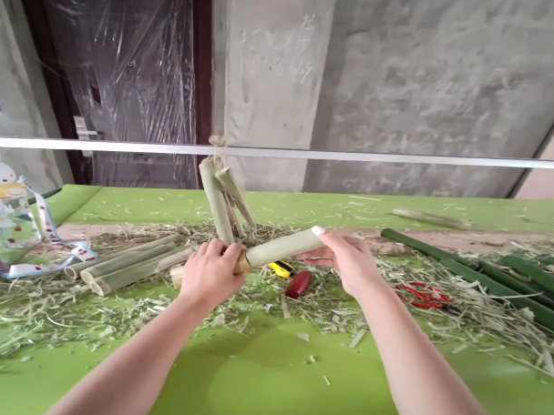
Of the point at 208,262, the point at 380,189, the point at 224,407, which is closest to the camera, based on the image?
the point at 224,407

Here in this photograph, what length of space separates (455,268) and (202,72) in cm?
199.7

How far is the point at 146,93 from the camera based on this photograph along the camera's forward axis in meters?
1.970

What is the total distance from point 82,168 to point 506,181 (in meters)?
3.759

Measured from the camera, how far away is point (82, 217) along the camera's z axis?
81.7cm

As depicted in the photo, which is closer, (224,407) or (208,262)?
(224,407)

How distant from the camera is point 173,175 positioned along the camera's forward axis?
2204 millimetres

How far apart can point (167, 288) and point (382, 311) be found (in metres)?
0.327

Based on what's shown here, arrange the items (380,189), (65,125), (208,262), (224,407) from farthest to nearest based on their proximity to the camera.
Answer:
(380,189) > (65,125) > (208,262) > (224,407)

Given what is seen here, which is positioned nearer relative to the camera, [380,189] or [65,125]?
[65,125]

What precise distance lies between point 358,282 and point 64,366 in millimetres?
345

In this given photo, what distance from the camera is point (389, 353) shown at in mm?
283

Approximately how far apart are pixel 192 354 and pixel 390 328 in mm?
224

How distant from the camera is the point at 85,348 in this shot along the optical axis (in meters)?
0.283

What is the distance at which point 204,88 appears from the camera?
1991 mm

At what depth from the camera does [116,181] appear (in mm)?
2180

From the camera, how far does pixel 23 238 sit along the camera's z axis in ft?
1.844

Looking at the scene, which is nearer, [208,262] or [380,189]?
[208,262]

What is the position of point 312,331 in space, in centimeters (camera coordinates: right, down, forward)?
(4.9, 21.7, 35.5)

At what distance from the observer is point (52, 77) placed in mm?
1745

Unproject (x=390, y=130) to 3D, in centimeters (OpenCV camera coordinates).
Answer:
(87.1, -76.9, 256.7)

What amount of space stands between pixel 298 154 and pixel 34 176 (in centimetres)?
193.0

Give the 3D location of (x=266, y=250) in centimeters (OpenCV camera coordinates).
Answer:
(-1.3, 7.3, 36.6)
